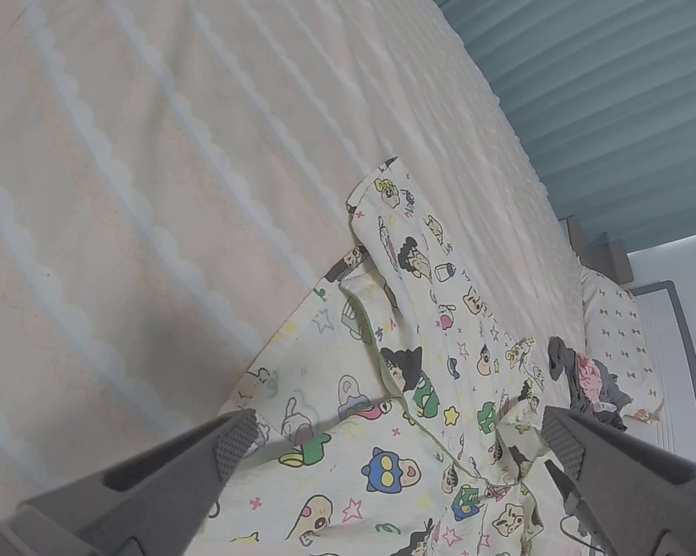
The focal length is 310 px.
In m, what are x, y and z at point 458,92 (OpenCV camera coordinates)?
(0.266, -0.468, 0.656)

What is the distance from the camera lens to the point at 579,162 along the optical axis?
117.8 centimetres

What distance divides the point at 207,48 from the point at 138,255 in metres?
0.207

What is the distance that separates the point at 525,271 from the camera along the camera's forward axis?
0.619 meters

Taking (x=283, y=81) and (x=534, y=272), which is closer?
(x=283, y=81)

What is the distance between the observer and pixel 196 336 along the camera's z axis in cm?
19.6

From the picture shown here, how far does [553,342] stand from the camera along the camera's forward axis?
2.137 ft

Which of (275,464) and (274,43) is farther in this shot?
(274,43)

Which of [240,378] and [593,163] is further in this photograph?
[593,163]

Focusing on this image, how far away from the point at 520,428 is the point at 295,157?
471 millimetres

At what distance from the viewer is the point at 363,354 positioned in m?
0.281

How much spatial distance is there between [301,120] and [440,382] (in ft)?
1.035

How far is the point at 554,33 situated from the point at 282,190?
54.60 inches

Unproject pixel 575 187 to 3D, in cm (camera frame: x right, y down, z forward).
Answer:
(116.7, -46.9, 127.8)

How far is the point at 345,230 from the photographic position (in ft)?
0.994

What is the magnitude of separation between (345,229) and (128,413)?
0.233 m

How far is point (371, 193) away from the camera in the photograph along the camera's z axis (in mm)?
333

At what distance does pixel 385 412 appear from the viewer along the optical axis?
256mm

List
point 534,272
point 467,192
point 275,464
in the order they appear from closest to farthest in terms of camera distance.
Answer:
point 275,464
point 467,192
point 534,272

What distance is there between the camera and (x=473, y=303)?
16.18 inches

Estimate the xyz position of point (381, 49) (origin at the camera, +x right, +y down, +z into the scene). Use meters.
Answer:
(0.045, -0.387, 0.439)

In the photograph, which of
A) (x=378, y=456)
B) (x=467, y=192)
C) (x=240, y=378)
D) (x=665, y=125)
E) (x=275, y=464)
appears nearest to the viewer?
(x=275, y=464)

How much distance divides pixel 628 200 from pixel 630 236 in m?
0.272
